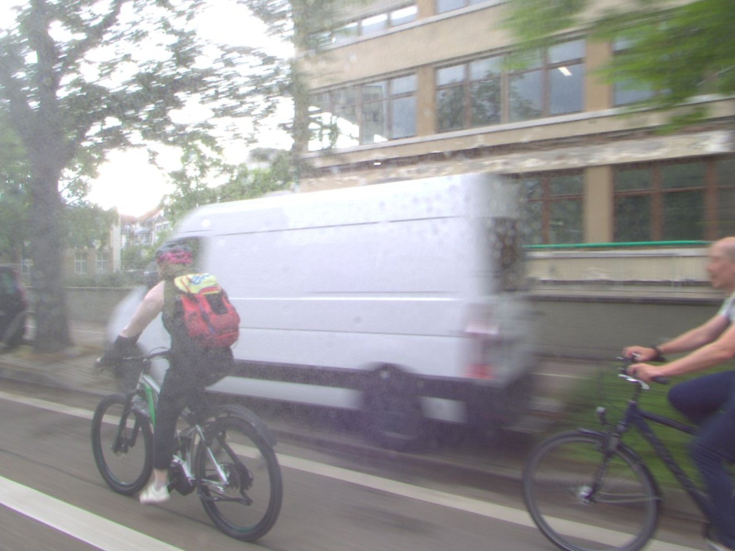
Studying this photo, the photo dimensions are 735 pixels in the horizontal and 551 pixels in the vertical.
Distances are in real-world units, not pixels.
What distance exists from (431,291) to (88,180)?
4444 centimetres

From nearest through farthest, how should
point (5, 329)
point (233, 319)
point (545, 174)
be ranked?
1. point (233, 319)
2. point (5, 329)
3. point (545, 174)

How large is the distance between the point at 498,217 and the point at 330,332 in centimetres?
190

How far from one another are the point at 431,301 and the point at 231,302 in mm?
2175

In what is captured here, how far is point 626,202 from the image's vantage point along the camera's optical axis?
820 inches

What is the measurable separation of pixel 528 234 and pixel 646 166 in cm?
1274

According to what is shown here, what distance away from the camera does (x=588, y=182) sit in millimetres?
17146

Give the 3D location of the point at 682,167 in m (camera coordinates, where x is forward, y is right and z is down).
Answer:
(16.59, 9.53, -3.15)

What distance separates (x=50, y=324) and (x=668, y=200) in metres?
16.4

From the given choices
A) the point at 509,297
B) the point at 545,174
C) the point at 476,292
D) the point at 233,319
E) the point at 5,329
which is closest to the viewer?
the point at 233,319

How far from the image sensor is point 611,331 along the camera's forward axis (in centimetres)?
851

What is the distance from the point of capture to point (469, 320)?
4539 mm

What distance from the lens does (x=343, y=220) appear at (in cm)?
522

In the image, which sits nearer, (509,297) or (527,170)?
(509,297)

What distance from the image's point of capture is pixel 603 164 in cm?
1685

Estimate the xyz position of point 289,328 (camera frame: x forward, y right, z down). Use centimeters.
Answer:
(542, -81, 52)

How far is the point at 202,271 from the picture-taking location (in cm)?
311

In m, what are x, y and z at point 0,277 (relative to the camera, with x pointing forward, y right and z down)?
(11.40, -8.14, 0.05)

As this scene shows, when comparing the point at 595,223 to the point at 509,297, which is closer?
the point at 509,297

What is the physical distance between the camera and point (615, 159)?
16696 mm

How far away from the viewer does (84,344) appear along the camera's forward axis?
9.62 metres

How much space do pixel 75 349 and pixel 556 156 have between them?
49.1 ft
